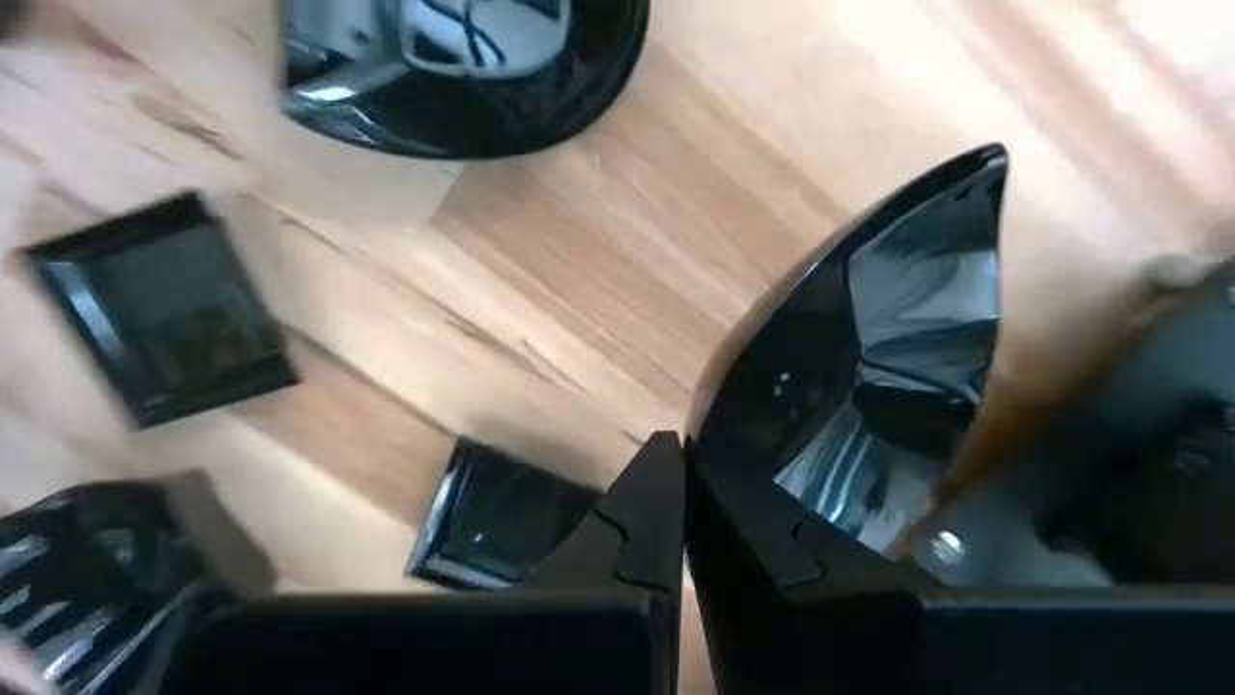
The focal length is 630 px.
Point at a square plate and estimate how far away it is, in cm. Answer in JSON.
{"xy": [143, 278], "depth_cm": 19.2}
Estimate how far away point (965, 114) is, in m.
0.173
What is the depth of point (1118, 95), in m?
0.169
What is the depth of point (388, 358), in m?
0.207
